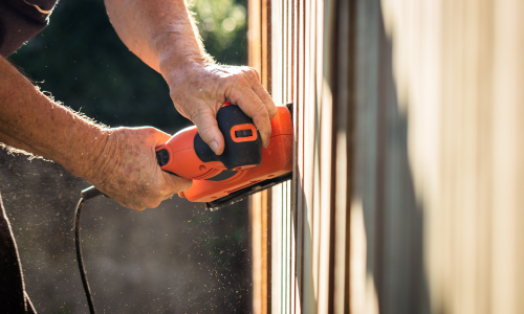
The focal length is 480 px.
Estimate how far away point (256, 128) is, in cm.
60.5
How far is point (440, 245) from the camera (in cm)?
32.8
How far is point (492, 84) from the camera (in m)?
0.294
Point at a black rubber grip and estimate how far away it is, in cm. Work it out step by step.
Pixel: (232, 147)
Edges: (219, 110), (241, 165)
Size in the image = √((241 - 219)² + (165 - 110)²) = 59 px
Real size ≈ 7.5 cm
Depth = focal length · real size / size in the image = 480 · 7.5 / 59 = 61.0 cm
